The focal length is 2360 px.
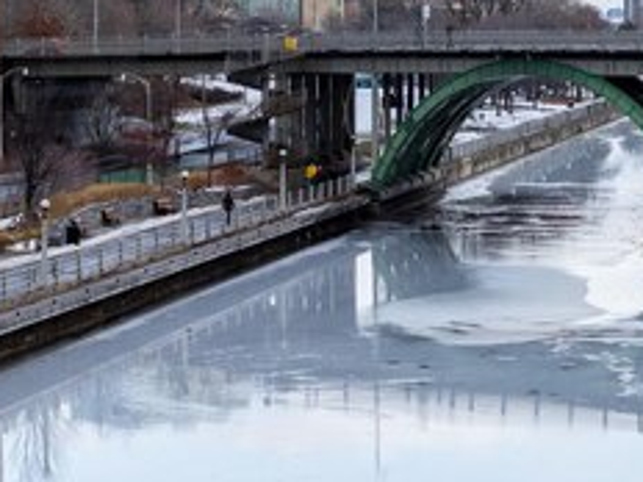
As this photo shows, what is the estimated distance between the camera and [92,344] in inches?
2130

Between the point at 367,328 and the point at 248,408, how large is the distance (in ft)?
41.4

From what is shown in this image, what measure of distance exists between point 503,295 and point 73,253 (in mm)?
11388

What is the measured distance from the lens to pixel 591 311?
2331 inches

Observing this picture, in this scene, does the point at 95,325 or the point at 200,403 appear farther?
the point at 95,325

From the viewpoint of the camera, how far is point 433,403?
4514 cm

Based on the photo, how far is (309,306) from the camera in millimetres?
61701

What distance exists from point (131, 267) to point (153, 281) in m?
0.73

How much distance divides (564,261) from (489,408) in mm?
27071

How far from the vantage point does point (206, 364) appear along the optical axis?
50.9 meters

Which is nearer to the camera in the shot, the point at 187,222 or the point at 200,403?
the point at 200,403

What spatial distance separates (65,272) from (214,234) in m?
11.7

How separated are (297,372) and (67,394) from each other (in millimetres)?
5204

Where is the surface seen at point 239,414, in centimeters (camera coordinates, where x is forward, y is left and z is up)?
(4391, 151, -321)

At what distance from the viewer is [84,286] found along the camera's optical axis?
57.0 m

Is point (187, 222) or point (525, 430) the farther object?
point (187, 222)

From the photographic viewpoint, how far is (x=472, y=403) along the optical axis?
1776 inches

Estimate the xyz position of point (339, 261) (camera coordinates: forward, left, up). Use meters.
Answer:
(72.98, -0.56, -0.64)

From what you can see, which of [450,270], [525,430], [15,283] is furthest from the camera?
[450,270]

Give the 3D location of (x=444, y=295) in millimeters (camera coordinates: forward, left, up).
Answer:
(63216, -3304, -1447)

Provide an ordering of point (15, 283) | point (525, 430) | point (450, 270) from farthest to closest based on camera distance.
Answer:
point (450, 270)
point (15, 283)
point (525, 430)

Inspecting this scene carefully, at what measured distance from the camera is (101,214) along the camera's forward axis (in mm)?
74608

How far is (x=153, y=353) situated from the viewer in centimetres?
5290
